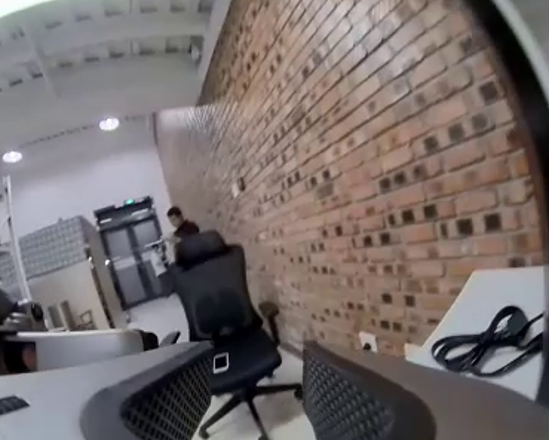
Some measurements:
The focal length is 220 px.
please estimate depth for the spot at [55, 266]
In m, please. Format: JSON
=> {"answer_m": 1.72}
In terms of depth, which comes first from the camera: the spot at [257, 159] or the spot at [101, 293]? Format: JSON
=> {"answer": "spot at [257, 159]"}
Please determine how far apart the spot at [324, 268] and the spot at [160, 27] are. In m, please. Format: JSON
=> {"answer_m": 2.15}
